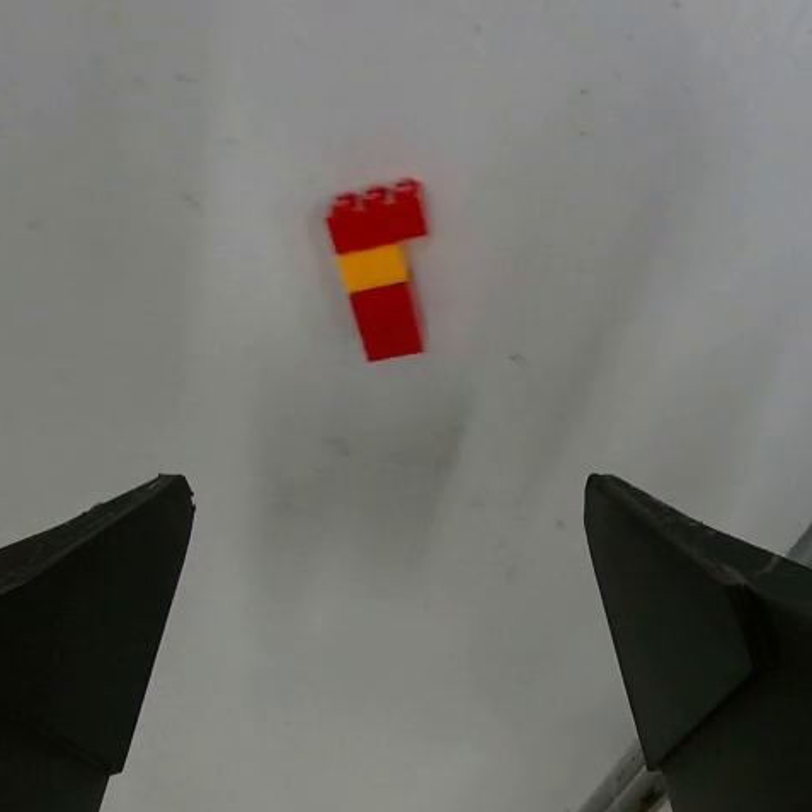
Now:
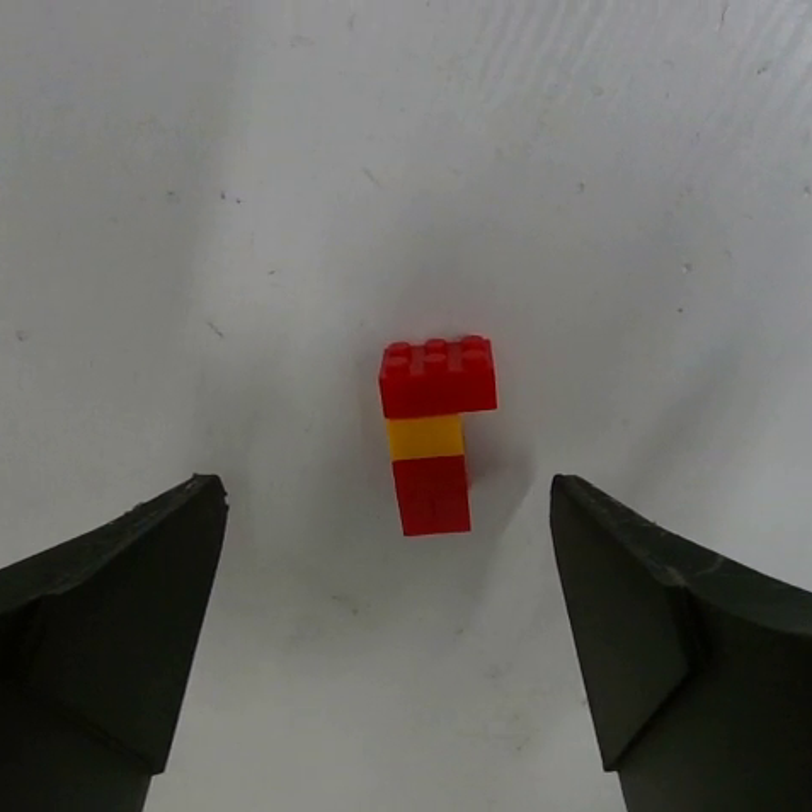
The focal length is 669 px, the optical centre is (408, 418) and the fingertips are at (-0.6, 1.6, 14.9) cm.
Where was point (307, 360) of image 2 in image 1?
[267, 213]
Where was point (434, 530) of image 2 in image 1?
[393, 353]
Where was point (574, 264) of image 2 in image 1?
[482, 102]
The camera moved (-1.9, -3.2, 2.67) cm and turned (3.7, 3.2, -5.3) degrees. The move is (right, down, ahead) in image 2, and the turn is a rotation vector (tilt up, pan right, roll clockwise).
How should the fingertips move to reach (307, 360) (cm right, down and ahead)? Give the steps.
In image 1: (267, 213)
Lens distortion: small
Without the rotation = (267, 213) rotated by (-3.7, -3.2, 5.3) degrees = (248, 243)
Parallax in y = 243 − 360 = -117 px
Pixels from centre = 243 − 418 = -175 px
Depth = (focal length × move down − pixels from centre × move ahead) / parallax = (669 × (-3.2) − (-175) × 2.67) / (-117) = (-2140.8 − (-467.25)) / (-117) = -1673.55 / (-117) = 14.3 cm
Right of the camera = (x − centre x) × depth / focal length = (307 − 408) × 14.3 / 669 = -2.2 cm
Down from the camera = (y − centre y) × depth / focal length = (360 − 418) × 14.3 / 669 = -1.2 cm
From the fingertips = (right, down, depth) − fingertips = (-2.2, -1.2, 14.3) − (-0.6, 1.6, 14.9) = (-1.6, -2.8, -0.6) cm
If I closed now, would that point be between the fingertips? no
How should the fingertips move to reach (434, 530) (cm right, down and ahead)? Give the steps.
In image 1: (393, 353)
Lens distortion: small
Without the rotation = (393, 353) rotated by (-3.7, -3.2, 5.3) degrees = (360, 393)
Parallax in y = 393 − 530 = -137 px
Pixels from centre = 393 − 418 = -25 px
Depth = (focal length × move down − pixels from centre × move ahead) / parallax = (669 × (-3.2) − (-25) × 2.67) / (-137) = (-2140.8 − (-66.75)) / (-137) = -2074.05 / (-137) = 15.1 cm
Right of the camera = (x − centre x) × depth / focal length = (434 − 408) × 15.1 / 669 = 0.6 cm
Down from the camera = (y − centre y) × depth / focal length = (530 − 418) × 15.1 / 669 = 2.5 cm
From the fingertips = (right, down, depth) − fingertips = (0.6, 2.5, 15.1) − (-0.6, 1.6, 14.9) = (1.2, 0.9, 0.2) cm
If I closed now, would that point be between the fingertips? yes
